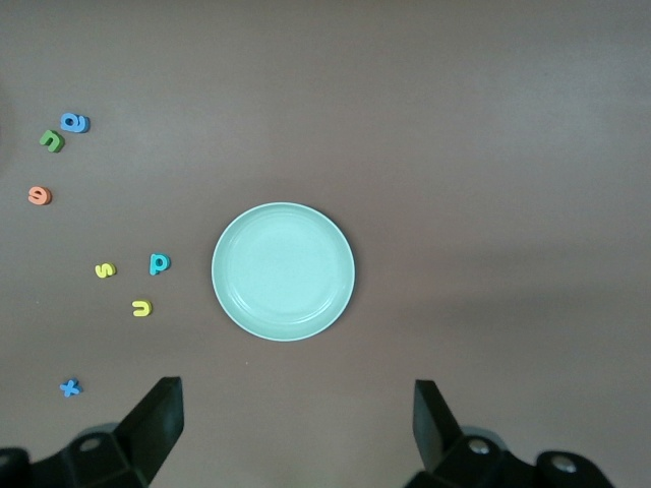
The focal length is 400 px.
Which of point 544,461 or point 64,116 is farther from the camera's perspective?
point 64,116

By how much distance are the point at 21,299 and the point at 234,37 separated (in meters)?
0.50

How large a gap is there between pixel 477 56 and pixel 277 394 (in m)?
0.56

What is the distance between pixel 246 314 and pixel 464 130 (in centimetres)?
39.9

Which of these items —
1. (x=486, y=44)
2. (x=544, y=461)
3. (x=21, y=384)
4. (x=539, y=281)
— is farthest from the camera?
(x=21, y=384)

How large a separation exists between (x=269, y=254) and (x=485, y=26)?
421 millimetres

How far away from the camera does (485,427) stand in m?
0.61

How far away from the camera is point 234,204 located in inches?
21.92

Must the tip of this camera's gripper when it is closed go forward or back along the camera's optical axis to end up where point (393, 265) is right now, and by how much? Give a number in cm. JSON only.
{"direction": "forward", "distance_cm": 40.4}

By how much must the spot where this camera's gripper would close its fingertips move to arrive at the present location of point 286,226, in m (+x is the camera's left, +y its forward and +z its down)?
(0.048, 0.390, -0.087)

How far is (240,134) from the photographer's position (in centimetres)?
54.0

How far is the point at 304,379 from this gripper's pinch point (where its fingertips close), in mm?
462

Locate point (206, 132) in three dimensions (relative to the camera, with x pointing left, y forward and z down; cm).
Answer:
(16.7, 54.0, -15.6)

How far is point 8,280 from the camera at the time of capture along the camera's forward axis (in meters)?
0.58

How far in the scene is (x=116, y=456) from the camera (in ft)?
0.34

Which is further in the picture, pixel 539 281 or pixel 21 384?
pixel 21 384

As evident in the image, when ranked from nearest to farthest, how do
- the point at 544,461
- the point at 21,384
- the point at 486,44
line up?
the point at 544,461
the point at 486,44
the point at 21,384

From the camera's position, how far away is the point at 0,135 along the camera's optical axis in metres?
0.55

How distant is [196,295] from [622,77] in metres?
0.66

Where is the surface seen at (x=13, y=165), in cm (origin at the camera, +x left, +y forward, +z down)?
(44.6, 55.3, -11.4)

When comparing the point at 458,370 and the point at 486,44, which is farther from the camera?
the point at 458,370

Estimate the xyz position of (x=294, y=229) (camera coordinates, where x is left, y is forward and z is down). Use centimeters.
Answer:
(4.7, 55.5, -2.3)

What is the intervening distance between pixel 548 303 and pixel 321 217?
0.36 m

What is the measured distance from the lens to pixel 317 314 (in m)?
0.57

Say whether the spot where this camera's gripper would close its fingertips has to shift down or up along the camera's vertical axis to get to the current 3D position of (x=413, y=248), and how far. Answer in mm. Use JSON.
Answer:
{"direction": "up", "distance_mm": 55}

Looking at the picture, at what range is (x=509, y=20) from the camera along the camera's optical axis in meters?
0.51

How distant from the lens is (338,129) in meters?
0.54
